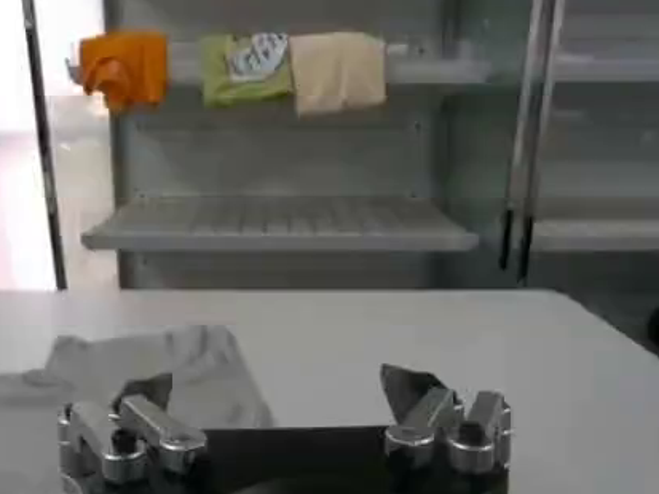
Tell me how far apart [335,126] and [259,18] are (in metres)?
0.361

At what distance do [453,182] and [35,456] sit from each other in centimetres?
127.2

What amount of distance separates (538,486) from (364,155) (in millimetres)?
1271

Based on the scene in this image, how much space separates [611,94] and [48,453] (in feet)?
5.375

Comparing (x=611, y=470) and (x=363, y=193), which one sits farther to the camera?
(x=363, y=193)

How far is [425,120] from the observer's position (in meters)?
1.531

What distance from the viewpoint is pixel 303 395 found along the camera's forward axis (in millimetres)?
434

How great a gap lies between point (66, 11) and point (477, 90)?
4.095 feet

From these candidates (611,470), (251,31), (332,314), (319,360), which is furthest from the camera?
(251,31)

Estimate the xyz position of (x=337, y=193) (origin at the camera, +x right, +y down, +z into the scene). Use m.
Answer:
(0.018, -0.155, 1.574)

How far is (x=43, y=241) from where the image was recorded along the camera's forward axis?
175.7cm

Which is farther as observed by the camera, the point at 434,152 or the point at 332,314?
the point at 434,152

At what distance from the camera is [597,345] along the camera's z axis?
557mm

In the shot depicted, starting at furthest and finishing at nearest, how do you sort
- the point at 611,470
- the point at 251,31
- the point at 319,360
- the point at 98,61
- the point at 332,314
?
the point at 251,31
the point at 98,61
the point at 332,314
the point at 319,360
the point at 611,470

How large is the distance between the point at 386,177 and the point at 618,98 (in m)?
0.654

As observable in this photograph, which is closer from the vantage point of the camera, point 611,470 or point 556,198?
point 611,470

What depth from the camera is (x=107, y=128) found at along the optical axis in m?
1.667

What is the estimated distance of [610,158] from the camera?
5.232 ft

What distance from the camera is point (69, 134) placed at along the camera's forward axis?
1660mm

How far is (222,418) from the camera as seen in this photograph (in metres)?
0.397

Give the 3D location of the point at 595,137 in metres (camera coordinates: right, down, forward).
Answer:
(0.735, -0.301, 1.576)

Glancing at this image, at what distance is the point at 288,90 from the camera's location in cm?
110.9

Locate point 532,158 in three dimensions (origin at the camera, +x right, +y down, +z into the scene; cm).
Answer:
(39.1, -17.1, 109.0)
